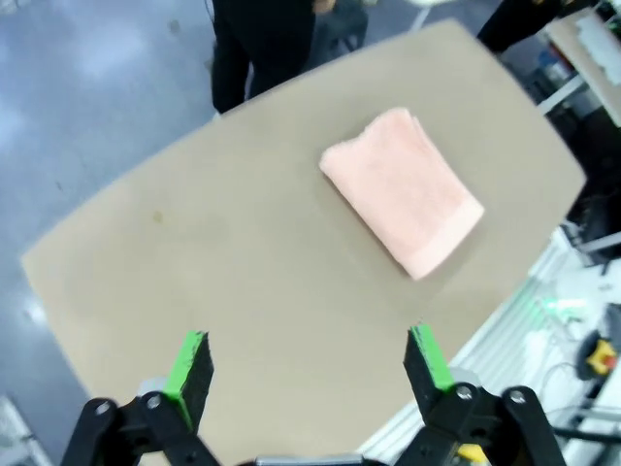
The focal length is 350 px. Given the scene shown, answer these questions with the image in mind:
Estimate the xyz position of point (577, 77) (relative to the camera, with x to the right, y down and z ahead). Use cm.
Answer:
(131.2, -78.9, 122.6)

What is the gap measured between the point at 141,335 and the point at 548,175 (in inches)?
37.03

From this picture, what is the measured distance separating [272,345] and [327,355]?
0.289 feet

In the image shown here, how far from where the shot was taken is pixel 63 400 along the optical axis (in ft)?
3.69

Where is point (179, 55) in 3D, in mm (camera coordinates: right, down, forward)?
(-706, -994, 1646)

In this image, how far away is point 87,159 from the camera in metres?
1.41

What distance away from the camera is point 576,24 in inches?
51.04

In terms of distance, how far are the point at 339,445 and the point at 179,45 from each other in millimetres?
1985

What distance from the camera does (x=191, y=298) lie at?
51.0 cm

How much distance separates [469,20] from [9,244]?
3.25 meters

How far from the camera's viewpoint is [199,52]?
1.68 m

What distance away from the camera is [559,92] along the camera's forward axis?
135.3 centimetres

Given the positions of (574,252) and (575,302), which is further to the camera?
(574,252)

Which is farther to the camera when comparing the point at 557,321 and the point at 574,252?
the point at 574,252

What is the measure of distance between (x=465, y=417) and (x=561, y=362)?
39.85 inches

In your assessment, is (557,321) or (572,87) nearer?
(557,321)

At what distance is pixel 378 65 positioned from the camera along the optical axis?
0.70 m

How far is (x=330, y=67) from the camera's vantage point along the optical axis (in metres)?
0.68

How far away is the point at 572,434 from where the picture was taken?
1.779 feet

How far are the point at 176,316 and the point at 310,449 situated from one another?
0.29 meters

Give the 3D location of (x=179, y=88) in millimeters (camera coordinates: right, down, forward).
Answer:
(-659, -761, 1594)

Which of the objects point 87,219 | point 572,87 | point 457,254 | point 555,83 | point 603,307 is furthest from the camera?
point 555,83

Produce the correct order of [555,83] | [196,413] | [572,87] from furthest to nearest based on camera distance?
[555,83]
[572,87]
[196,413]
